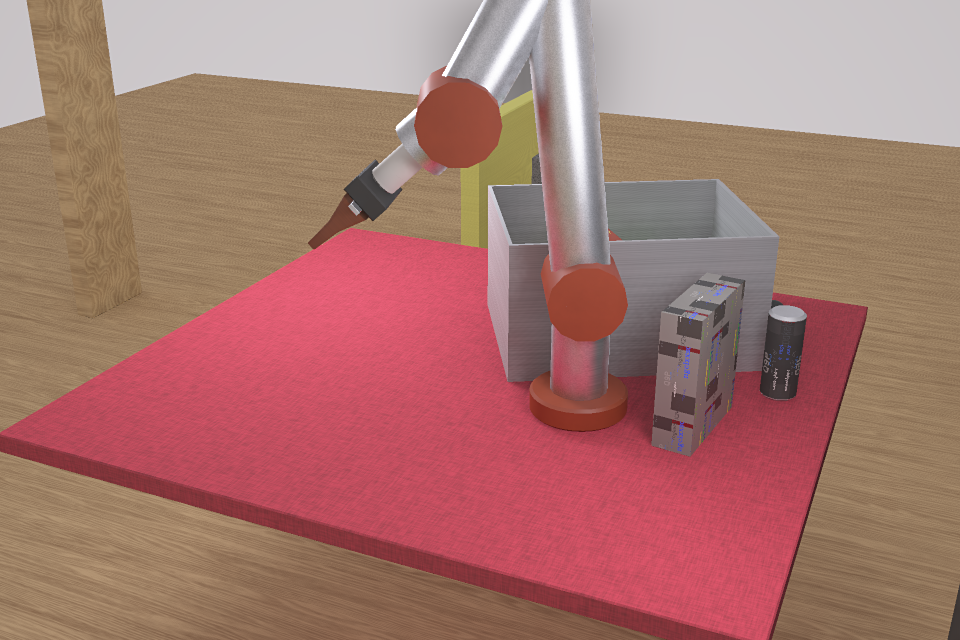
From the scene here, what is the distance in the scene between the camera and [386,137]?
19.058ft

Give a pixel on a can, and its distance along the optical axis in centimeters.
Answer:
(782, 352), 154.6 centimeters

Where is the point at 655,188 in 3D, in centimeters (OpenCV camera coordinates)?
(30.1, -22.5, 184.8)

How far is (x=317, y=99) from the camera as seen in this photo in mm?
6676

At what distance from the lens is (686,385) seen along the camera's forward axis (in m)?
1.402

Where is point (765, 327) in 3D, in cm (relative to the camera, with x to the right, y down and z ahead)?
(43.5, 1.1, 164.3)

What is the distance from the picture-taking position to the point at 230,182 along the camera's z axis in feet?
16.521

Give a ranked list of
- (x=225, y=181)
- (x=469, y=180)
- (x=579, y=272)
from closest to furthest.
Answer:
(x=579, y=272), (x=469, y=180), (x=225, y=181)

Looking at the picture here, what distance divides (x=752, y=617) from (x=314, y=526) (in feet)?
1.705

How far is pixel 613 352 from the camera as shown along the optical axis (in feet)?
5.366

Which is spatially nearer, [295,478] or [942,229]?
[295,478]

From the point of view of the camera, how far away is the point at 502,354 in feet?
5.569

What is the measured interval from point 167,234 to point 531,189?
2877 mm

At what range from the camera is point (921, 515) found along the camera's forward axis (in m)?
2.534

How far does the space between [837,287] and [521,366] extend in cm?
252.6

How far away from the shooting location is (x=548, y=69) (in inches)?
52.25

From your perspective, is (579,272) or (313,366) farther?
(313,366)

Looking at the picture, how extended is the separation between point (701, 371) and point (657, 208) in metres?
0.533
